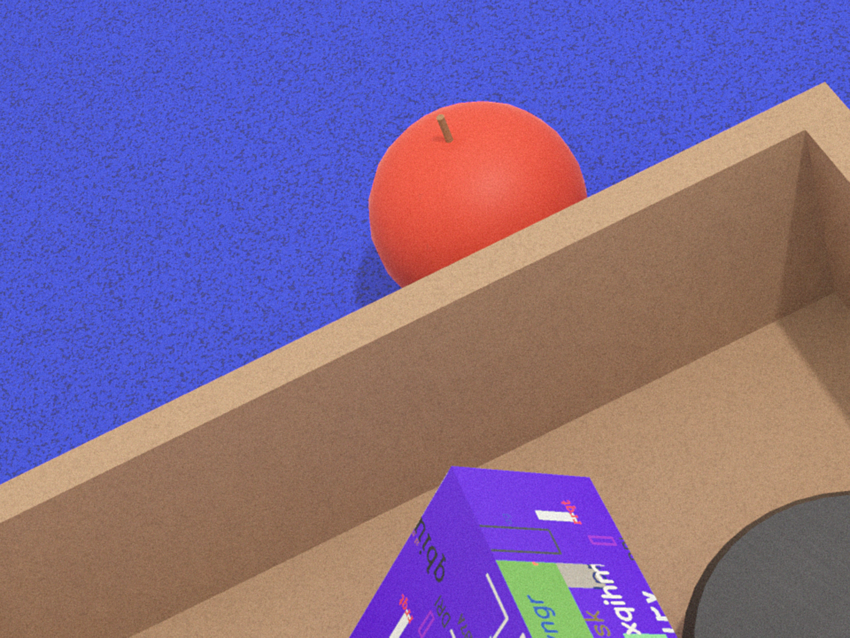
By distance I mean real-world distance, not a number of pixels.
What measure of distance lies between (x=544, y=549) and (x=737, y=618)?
6.2 cm

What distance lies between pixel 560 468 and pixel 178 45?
0.295 metres

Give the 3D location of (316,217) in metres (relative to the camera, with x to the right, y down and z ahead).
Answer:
(-0.040, -0.037, 0.612)

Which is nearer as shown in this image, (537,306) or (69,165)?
(537,306)

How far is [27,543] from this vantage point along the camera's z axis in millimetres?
470

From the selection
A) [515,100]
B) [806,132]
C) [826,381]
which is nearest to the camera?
[806,132]

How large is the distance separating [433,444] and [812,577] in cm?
12.9

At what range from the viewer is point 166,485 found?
47.3 cm

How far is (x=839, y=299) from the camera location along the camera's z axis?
513mm

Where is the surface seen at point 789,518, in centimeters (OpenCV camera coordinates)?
(9.4, 5.2, 43.0)

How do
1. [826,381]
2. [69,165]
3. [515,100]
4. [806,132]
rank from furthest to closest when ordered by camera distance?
1. [69,165]
2. [515,100]
3. [826,381]
4. [806,132]

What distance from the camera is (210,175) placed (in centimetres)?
64.5

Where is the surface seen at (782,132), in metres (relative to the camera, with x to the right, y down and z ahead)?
(0.100, -0.052, 0.465)

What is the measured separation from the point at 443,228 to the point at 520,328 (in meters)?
0.049

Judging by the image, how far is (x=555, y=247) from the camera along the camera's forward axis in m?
0.463

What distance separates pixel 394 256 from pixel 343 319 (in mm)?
59

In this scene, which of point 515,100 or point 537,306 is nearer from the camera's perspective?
point 537,306

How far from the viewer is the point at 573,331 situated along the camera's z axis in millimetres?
487

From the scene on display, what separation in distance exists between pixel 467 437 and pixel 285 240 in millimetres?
139

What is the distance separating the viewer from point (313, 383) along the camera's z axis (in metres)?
0.465

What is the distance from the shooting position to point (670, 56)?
23.98 inches

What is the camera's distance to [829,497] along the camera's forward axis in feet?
1.412
